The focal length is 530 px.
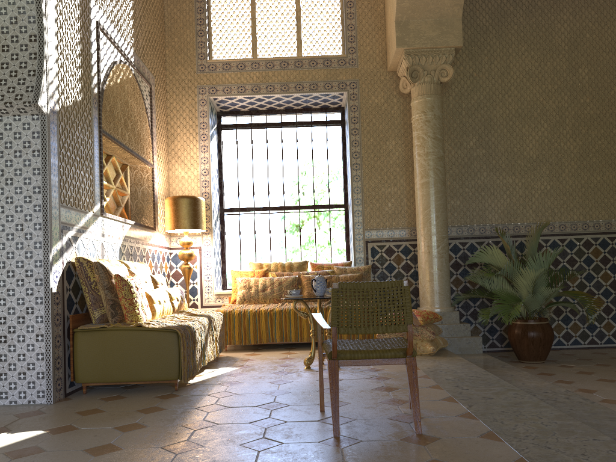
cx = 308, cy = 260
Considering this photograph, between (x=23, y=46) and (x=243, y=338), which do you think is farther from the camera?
(x=243, y=338)

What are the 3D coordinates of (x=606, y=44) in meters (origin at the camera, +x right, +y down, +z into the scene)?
(6.04, -4.38, 10.76)

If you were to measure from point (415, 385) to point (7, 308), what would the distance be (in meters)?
4.33

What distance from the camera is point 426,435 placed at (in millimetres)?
4106

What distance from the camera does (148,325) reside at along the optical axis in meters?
6.13

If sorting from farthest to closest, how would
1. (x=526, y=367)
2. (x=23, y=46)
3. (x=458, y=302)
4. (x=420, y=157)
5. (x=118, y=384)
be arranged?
(x=458, y=302) > (x=420, y=157) > (x=526, y=367) > (x=118, y=384) > (x=23, y=46)

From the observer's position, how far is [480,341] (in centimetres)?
932

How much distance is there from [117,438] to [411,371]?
2457 mm

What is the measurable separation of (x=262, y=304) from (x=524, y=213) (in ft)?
18.1

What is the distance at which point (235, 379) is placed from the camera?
670 cm

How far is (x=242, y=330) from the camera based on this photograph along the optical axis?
30.5 ft

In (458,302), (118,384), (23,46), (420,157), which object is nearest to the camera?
(23,46)

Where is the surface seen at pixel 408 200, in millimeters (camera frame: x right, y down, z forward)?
(2010, -1219, 10690)

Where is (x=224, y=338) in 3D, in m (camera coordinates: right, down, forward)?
(-1.38, 1.30, 8.83)

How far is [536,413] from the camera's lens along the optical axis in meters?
4.65

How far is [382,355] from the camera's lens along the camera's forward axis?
4370 millimetres

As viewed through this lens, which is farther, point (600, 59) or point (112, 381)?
point (600, 59)

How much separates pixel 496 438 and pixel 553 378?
4502 mm

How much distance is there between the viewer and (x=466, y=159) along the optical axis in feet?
35.2

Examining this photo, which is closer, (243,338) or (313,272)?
(243,338)

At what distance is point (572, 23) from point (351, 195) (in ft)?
18.7

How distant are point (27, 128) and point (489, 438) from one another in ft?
17.9

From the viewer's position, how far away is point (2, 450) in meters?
4.11
